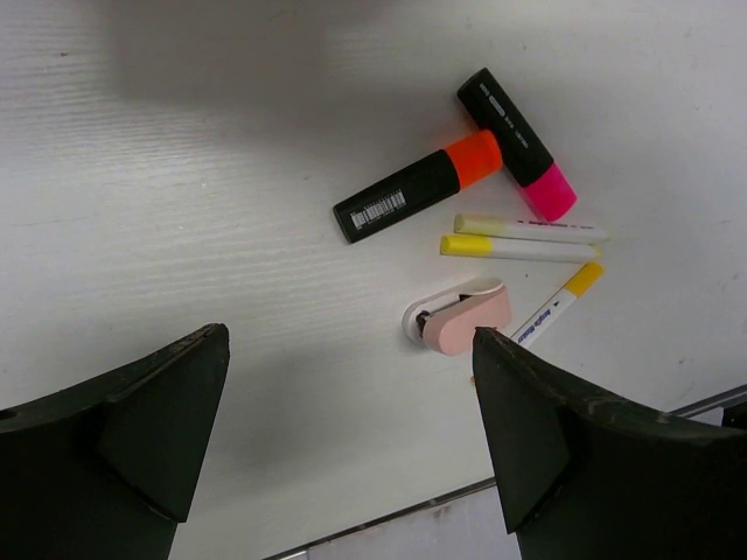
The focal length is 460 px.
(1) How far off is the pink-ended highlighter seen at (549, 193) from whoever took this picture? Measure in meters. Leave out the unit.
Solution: 0.293
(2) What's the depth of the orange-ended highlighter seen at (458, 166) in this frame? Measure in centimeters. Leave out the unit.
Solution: 26.5
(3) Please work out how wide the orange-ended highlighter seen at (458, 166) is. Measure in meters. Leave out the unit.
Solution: 0.025
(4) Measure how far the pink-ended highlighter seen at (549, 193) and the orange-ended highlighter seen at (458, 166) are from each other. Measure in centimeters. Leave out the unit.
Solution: 7.1
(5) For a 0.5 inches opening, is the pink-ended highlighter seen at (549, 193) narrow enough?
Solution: no
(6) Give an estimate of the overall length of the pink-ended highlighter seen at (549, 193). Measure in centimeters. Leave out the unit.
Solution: 10.6
